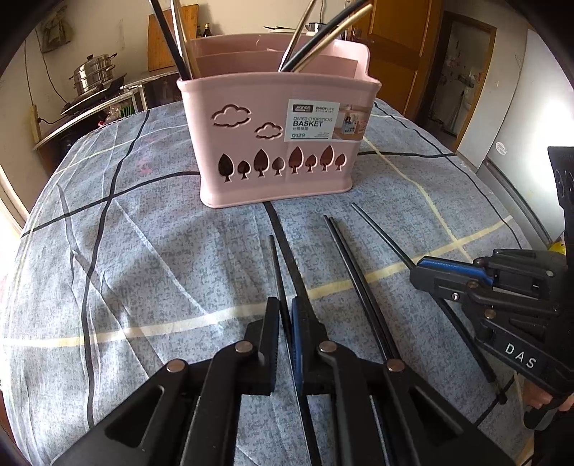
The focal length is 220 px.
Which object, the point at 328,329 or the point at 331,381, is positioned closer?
the point at 331,381

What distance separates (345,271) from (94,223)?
237mm

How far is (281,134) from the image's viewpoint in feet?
0.477

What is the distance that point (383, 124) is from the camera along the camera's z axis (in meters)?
0.322

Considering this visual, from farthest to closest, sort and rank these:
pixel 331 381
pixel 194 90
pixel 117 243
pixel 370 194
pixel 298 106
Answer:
pixel 370 194 → pixel 117 243 → pixel 298 106 → pixel 194 90 → pixel 331 381

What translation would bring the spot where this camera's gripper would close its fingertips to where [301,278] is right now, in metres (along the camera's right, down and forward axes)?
(0.012, -0.014, 0.015)

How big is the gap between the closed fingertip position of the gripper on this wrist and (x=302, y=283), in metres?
0.021

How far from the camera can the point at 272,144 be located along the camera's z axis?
0.151 m

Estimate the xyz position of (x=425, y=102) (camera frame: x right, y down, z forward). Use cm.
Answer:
(193.8, -196.9, 206.5)

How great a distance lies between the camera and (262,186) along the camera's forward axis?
182 mm

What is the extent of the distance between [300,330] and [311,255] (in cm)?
7.4

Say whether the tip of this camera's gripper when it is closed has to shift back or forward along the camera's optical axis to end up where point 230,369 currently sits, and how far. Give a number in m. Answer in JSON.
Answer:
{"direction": "back", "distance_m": 0.064}

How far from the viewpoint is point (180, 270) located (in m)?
0.141

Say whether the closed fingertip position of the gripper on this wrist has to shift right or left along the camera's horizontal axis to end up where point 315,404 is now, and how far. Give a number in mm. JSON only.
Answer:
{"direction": "right", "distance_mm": 18}

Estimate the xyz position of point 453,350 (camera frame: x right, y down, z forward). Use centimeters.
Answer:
(12.7, 7.7, 11.4)

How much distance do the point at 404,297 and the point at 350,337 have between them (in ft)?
0.172

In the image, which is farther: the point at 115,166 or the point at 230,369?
the point at 115,166

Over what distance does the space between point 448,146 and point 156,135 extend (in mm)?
3294

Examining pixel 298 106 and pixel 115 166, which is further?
pixel 115 166

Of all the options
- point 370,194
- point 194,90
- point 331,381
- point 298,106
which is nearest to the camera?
point 331,381

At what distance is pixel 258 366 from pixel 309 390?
0.069 ft

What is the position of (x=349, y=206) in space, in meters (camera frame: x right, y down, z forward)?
(0.059, -0.036, 0.188)

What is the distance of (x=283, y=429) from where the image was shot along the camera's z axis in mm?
89

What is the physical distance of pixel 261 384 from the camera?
0.215 ft

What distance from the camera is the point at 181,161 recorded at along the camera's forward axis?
21.5 cm

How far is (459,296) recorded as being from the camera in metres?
0.098

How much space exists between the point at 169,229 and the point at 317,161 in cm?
13.3
